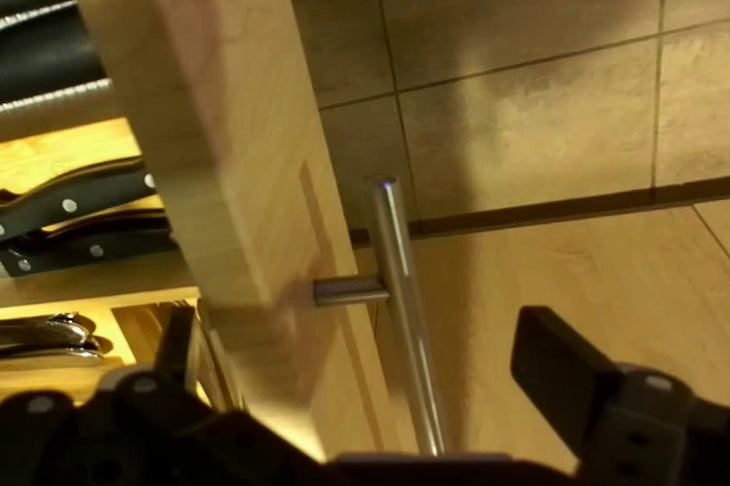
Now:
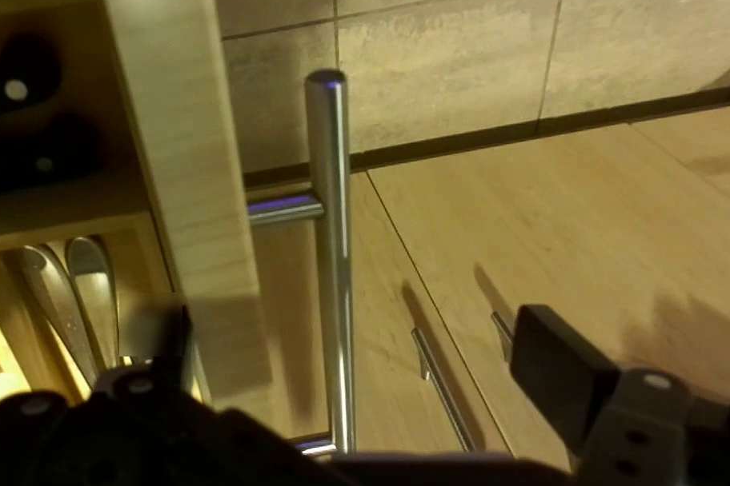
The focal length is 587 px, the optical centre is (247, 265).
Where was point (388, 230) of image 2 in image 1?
out of view
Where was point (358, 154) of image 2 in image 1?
[679, 184]
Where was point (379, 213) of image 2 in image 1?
[717, 252]
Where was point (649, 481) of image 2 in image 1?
on the gripper
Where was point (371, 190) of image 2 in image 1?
[704, 226]
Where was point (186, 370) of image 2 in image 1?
on the gripper
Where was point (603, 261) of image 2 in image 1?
out of view
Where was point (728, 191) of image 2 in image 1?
out of view
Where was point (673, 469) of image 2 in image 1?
on the gripper
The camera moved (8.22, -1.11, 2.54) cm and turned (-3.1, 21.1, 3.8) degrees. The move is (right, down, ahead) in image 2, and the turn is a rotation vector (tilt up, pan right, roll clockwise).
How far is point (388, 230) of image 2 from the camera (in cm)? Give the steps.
Match in image 1: out of view, so can't triangulate
Depth by eye ≈ 79.1 cm
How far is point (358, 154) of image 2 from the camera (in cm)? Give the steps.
Match in image 1: (679, 184)
Lens distortion: small
Corrected for the turn = (679, 184) rotated by (3.1, -21.1, -3.8) degrees = (403, 150)
Shift in x = 403 - 358 = 45 px
Pixels from centre = 403 - 247 = 156 px
Depth = (focal length · move right - pixels from centre · move ahead) / shift = (587 · 8.22 - 156 · 2.54) / 45 = (4825.14 - 396.24) / 45 = 4428.9 / 45 = 98.4 cm
